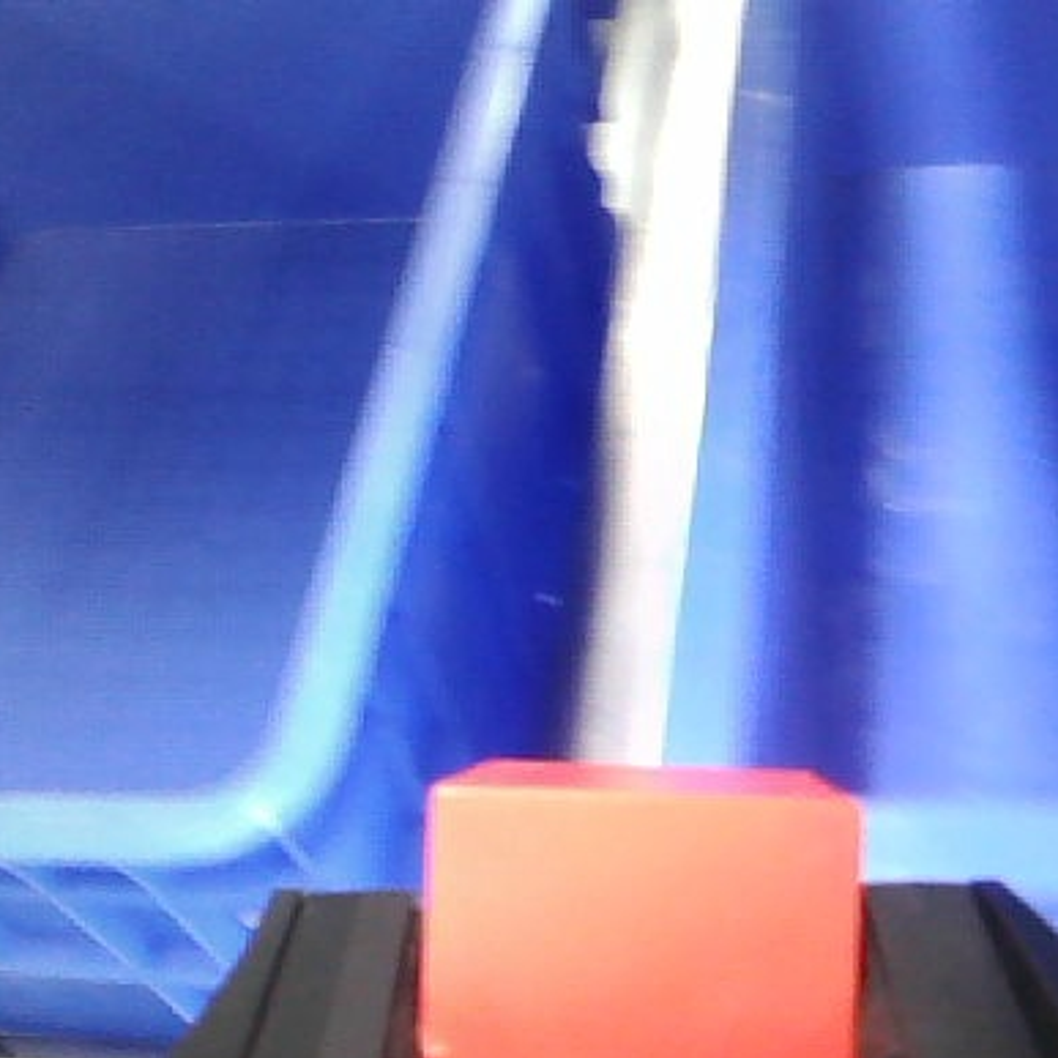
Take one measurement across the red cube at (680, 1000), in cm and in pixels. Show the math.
True size ≈ 3.2 cm
Edge pixels: (420, 992), (860, 1006)
Size in the image = √((860 − 420)² + (1006 − 992)²) = 440 px
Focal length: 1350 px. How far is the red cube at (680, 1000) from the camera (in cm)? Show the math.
Depth = focal length × true size / size in the image = 1350 × 3.2 / 440 = 9.8 cm
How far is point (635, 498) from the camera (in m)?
0.517
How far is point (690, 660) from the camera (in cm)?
27.4
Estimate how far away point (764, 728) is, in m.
0.282
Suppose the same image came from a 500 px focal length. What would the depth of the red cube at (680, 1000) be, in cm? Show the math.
Depth = focal length × true size / size in the image = 500 × 3.2 / 440 = 3.6 cm
